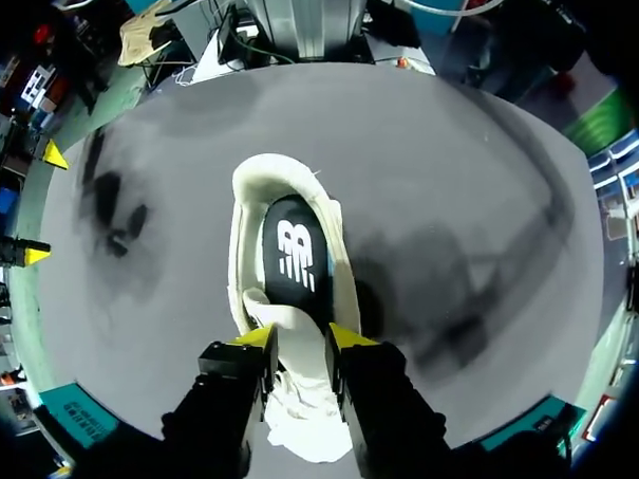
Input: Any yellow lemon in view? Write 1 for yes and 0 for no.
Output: 0
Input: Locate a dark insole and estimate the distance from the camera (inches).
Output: (296,256), 6.6 inches
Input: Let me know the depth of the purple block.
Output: There isn't a purple block in this view.
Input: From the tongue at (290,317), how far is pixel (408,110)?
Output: Around 11.4 inches
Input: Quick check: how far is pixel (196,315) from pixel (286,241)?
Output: Around 5.9 inches
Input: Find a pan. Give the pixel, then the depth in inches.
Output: I can't tell, because I don't see any pan.
